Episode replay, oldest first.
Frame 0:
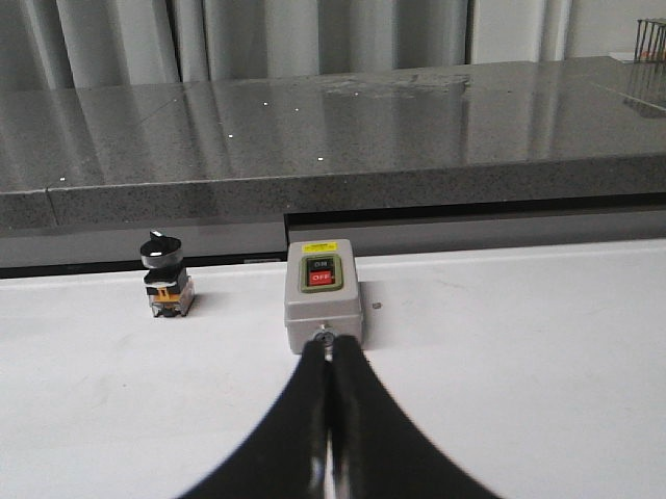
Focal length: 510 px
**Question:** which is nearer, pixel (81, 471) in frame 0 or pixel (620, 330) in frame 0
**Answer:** Pixel (81, 471) in frame 0.

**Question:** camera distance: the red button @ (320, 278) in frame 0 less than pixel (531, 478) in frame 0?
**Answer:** No.

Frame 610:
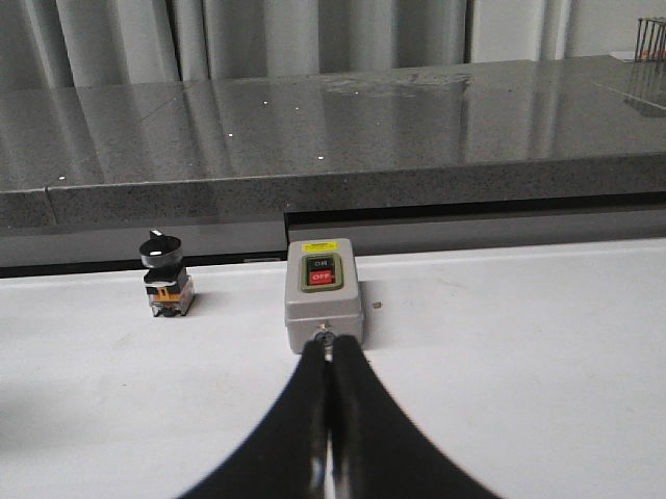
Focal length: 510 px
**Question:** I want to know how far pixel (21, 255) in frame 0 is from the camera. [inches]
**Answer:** 21.1 inches.

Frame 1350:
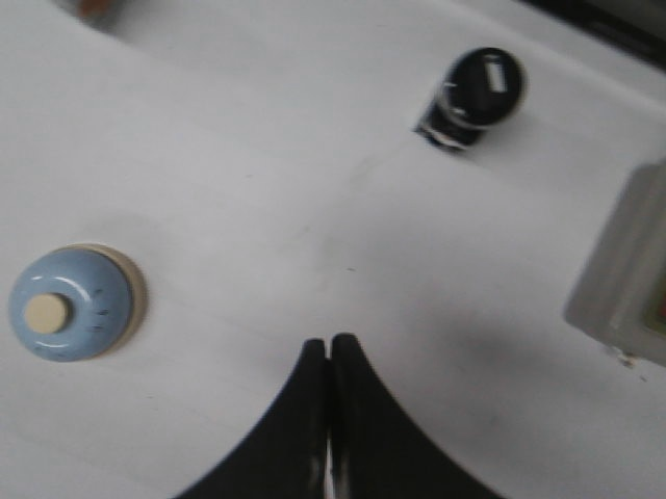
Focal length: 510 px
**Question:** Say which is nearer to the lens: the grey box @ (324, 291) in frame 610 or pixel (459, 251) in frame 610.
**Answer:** The grey box @ (324, 291) in frame 610.

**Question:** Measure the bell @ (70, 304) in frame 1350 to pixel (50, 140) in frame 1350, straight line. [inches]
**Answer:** 3.7 inches.

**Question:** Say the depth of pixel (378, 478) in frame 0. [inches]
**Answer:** 2.5 inches.

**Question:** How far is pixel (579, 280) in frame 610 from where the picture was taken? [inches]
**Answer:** 18.3 inches.

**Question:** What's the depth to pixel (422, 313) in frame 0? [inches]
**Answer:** 17.2 inches.

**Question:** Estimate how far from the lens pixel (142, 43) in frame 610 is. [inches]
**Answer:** 39.9 inches.

